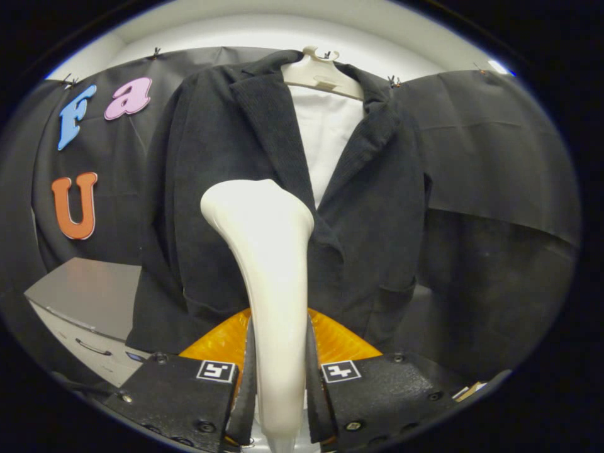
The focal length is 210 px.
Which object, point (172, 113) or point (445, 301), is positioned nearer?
point (172, 113)

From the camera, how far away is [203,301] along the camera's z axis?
0.198m

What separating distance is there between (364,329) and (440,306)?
69.1cm

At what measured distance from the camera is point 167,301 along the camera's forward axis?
0.252m

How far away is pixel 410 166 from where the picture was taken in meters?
0.262

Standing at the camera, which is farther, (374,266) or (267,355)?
(374,266)

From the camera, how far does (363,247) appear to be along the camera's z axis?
24.4cm

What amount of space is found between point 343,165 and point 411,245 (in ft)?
0.543

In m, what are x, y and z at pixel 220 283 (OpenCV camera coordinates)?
(-0.087, 0.070, 0.202)

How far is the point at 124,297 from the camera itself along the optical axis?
0.960ft

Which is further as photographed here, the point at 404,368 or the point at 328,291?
the point at 328,291

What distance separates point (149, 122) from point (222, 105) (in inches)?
22.29

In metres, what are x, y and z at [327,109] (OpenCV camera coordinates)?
(0.037, -0.175, 0.226)

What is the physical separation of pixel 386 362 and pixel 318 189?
0.651 feet

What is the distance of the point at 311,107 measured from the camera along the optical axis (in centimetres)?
21.9

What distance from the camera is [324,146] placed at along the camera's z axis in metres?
0.228

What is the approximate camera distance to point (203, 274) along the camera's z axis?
196 mm

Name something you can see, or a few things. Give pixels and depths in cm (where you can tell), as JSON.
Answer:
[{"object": "white garment steamer", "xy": [268, 264], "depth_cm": 11.5}, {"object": "dark corduroy jacket", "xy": [211, 147], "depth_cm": 18.1}, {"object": "white hanger", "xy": [319, 72]}, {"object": "grey cabinet", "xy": [89, 296]}]
